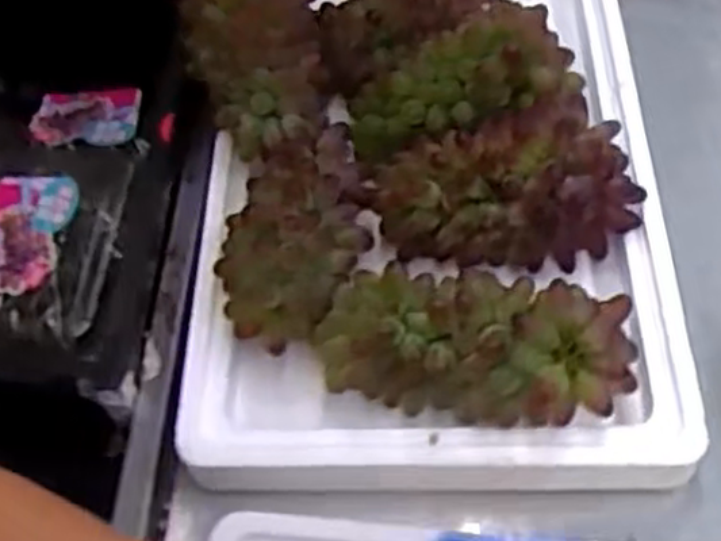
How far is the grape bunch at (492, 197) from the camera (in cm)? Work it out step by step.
Edges: (382, 236), (628, 163)
Actual span ≈ 16.5 cm
Span in pixels = √((628 − 382)² + (236 − 163)²) = 257 px
Focal length ≈ 980 px
Distance = focal length × actual span / span in pixels = 980 × 16.5 / 257 = 62.9 cm
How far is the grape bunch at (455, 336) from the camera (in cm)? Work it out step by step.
Edges: (313, 340), (637, 385)
Actual span ≈ 18.8 cm
Span in pixels = √((637 − 313)² + (385 − 340)²) = 327 px
Distance = focal length × actual span / span in pixels = 980 × 18.8 / 327 = 56.3 cm
